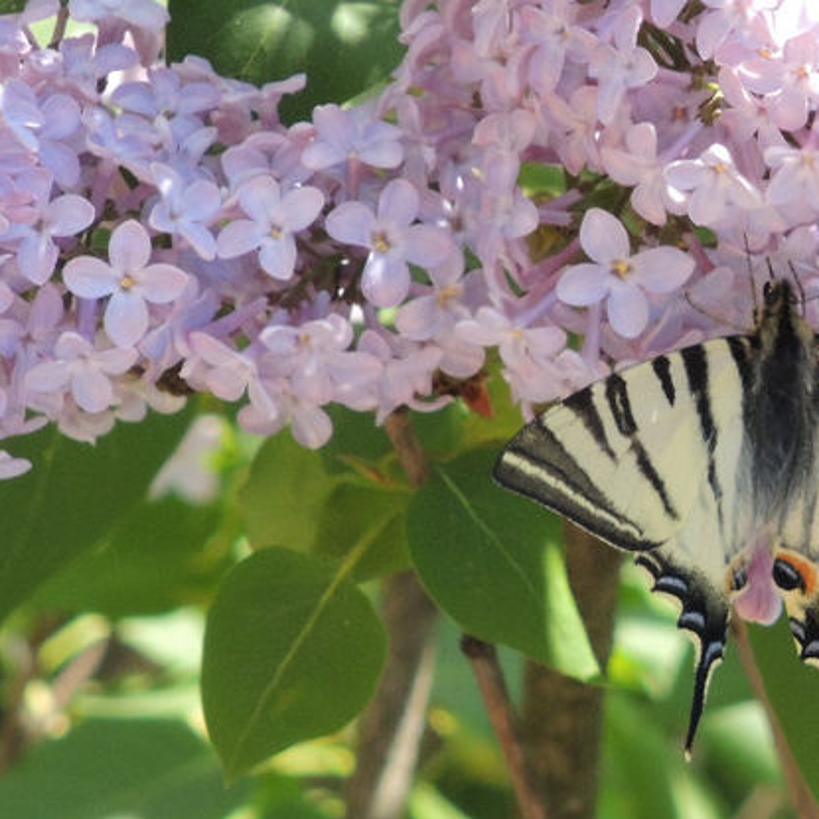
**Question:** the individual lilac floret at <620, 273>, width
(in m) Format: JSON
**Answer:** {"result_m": 0.011}

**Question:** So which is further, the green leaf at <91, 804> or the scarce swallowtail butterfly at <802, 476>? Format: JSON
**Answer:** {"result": "green leaf"}

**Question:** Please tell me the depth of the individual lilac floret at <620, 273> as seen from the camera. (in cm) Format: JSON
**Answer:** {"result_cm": 29.7}

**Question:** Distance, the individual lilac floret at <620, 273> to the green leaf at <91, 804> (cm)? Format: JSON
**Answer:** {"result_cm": 19.2}

